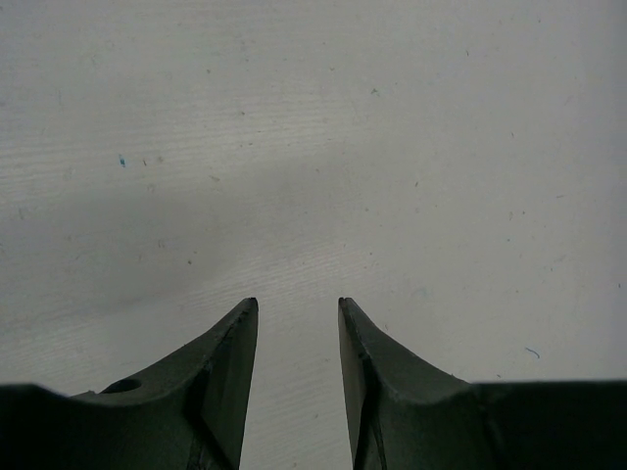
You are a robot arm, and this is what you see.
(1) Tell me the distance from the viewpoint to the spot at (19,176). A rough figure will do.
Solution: 7in
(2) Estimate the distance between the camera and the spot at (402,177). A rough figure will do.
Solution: 11in
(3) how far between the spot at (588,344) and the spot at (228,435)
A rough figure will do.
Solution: 17in
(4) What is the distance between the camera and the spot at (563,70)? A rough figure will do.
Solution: 13in
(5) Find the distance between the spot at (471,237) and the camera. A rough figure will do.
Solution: 12in
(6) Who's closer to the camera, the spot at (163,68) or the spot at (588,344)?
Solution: the spot at (163,68)
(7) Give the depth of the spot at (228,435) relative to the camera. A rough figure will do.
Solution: 4in
